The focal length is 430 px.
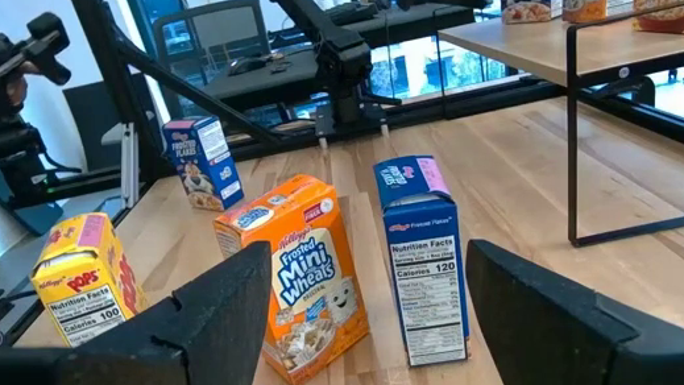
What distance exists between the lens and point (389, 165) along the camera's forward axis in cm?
28.5

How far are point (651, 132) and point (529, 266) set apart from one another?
57.9 centimetres

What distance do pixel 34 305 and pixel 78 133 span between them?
3.665m

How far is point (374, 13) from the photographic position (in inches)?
46.75

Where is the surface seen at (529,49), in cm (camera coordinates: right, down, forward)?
(18.2, -14.0, 41.7)

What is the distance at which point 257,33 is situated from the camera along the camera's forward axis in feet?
5.576

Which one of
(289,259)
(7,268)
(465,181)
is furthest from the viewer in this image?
(7,268)

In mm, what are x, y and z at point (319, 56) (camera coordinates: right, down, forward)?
(-37, -224, 700)

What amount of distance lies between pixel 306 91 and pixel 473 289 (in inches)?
40.68

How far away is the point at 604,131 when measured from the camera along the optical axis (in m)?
0.572

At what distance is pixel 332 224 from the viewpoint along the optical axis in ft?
0.932

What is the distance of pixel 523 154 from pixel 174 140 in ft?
1.503

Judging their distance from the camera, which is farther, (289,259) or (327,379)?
(327,379)

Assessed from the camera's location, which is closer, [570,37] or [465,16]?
[570,37]

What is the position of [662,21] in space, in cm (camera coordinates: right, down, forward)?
(27.0, -14.4, 36.0)

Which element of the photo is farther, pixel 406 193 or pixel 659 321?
pixel 406 193

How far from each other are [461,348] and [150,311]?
250 millimetres

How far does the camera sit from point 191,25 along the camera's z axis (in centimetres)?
168.5

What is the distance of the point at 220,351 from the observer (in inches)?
2.86

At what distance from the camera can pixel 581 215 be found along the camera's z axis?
0.409m

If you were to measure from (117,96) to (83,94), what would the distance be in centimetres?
322.8

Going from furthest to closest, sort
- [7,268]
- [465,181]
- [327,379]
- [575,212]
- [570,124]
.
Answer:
1. [7,268]
2. [465,181]
3. [575,212]
4. [570,124]
5. [327,379]

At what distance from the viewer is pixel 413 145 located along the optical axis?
666mm
